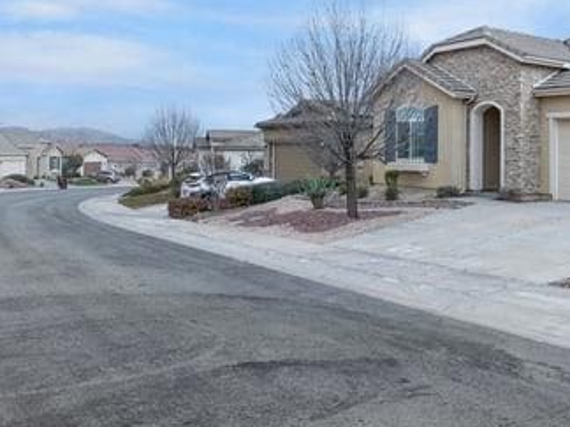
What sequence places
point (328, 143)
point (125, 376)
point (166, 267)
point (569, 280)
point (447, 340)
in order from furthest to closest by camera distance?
point (328, 143), point (166, 267), point (569, 280), point (447, 340), point (125, 376)

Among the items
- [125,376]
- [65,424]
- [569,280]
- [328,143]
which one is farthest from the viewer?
[328,143]

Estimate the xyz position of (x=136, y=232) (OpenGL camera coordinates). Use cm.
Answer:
(-411, -49, -2141)

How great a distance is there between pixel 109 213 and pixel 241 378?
24.7 meters

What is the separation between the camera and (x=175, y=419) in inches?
214

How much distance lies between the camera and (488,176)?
2279 cm

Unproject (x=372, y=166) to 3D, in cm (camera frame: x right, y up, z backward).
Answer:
(306, 166, -2554)

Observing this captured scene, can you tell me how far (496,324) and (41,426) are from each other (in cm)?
517

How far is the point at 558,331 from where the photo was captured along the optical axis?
316 inches

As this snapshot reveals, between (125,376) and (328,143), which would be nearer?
(125,376)

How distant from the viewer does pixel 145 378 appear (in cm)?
642

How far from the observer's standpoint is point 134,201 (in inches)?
1432

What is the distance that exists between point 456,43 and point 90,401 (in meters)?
19.2

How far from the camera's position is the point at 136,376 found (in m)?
6.48

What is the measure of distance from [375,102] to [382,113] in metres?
1.62

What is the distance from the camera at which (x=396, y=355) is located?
23.1 ft

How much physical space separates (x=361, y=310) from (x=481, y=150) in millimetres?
14504

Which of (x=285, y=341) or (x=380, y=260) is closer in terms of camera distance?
(x=285, y=341)

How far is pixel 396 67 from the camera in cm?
2134

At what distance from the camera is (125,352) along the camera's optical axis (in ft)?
23.9

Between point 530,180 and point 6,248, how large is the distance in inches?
533

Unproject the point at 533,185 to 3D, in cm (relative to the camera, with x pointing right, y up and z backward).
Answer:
(713, 79, -2051)

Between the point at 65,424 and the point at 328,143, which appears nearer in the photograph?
the point at 65,424
